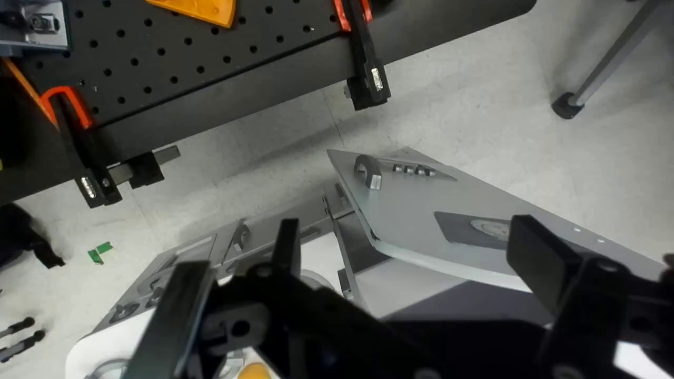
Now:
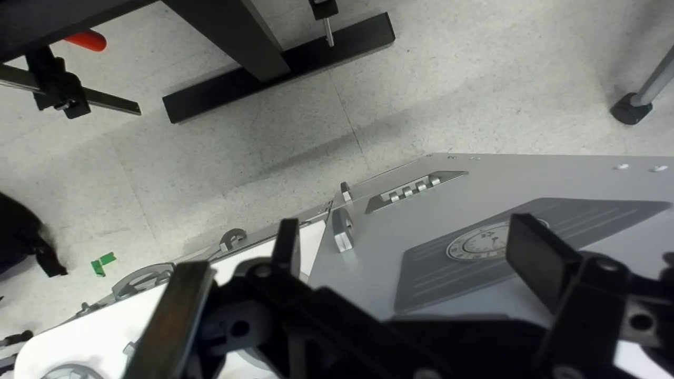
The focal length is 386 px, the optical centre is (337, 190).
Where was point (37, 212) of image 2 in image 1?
[25, 207]
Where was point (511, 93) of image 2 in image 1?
[473, 90]
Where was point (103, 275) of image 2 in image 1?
[101, 262]
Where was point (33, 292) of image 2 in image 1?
[31, 283]
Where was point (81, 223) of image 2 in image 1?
[74, 216]
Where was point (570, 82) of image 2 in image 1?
[521, 81]
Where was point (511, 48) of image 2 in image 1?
[475, 49]
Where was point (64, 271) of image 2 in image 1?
[61, 262]
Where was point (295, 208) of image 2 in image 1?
[284, 195]
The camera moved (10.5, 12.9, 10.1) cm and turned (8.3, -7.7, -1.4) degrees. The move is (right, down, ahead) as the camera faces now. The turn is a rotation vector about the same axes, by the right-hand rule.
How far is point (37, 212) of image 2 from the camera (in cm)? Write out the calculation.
Match in image 1: (25, 207)
Lens distortion: small
With the camera's turn undone = (25, 207) rotated by (-8.3, 7.7, 1.4) degrees = (98, 253)
Parallax in x = 98 - 37 = 61 px
Pixels from centre = 98 - 337 = -239 px
Depth = (focal length * move right - pixels from centre * move ahead) / parallax = (386 * 10.5 - (-239) * 10.1) / 61 = (4053 - (-2413.9)) / 61 = 6466.9 / 61 = 106.0 cm
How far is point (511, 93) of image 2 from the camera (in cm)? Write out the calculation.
Match in image 1: (473, 90)
Lens distortion: small
With the camera's turn undone = (473, 90) rotated by (-8.3, 7.7, 1.4) degrees = (532, 148)
Parallax in y = 148 - 93 = 55 px
Pixels from centre = 148 - 190 = -42 px
Depth = (focal length * move down - pixels from centre * move ahead) / parallax = (386 * 12.9 - (-42) * 10.1) / 55 = (4979.4 - (-424.2)) / 55 = 5403.6 / 55 = 98.2 cm
